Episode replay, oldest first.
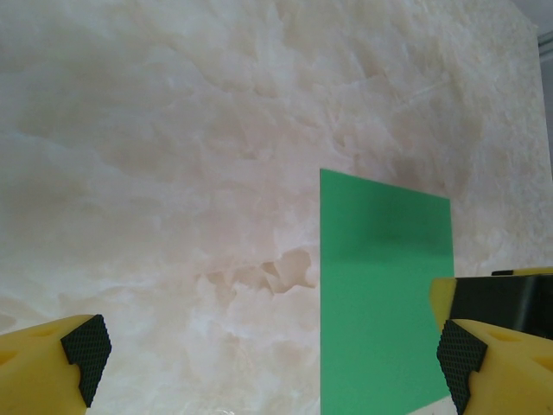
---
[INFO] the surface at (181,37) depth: 19cm
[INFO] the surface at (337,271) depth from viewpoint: 25cm
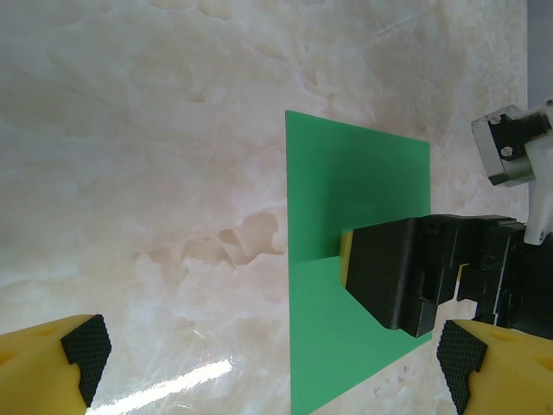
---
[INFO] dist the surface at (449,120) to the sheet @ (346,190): 20cm
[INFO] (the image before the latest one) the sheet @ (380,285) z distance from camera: 27cm
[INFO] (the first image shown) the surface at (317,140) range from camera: 25cm
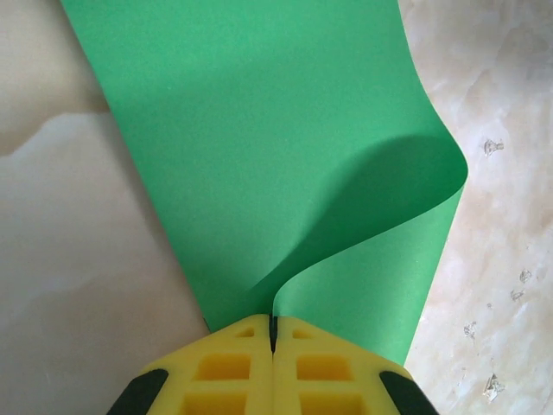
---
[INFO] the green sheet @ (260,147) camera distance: 9cm
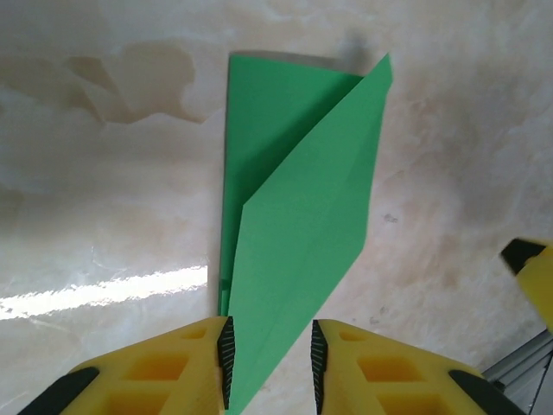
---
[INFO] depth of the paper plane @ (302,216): 16cm
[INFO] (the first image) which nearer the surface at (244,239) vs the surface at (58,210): The surface at (58,210)
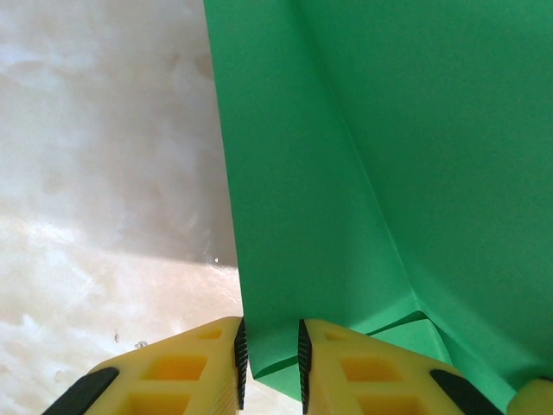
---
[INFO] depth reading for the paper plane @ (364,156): 9cm
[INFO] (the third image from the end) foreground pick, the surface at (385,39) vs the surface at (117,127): The surface at (117,127)
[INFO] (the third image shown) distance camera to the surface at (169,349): 8cm
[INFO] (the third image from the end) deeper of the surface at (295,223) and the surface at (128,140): The surface at (295,223)
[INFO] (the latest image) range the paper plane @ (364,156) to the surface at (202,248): 6cm
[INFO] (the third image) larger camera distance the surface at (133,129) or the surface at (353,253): The surface at (353,253)
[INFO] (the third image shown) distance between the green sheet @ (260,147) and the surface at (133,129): 3cm
